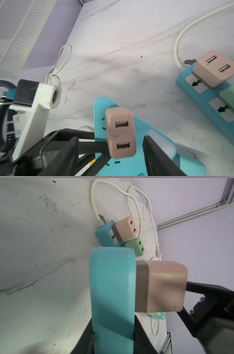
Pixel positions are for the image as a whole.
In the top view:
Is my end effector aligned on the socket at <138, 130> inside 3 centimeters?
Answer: no
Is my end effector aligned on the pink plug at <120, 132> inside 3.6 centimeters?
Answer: yes
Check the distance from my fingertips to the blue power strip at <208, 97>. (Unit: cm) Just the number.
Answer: 18.1
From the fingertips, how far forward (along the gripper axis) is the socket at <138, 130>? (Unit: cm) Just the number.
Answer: 3.4
